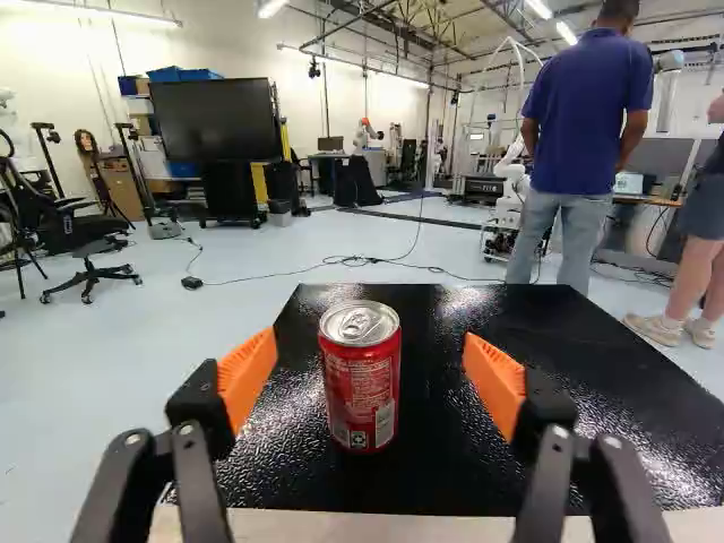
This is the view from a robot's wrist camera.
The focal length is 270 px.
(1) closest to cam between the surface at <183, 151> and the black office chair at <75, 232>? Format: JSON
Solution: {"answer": "black office chair at <75, 232>"}
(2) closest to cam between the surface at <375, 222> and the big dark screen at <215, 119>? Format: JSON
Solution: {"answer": "big dark screen at <215, 119>"}
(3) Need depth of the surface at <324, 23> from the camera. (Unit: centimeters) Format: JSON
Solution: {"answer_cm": 573.3}
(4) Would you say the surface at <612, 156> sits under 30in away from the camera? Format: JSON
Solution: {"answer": false}
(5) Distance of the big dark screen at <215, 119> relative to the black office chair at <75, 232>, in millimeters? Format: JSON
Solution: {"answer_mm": 2229}
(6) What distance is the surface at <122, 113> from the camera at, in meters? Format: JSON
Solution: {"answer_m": 4.501}
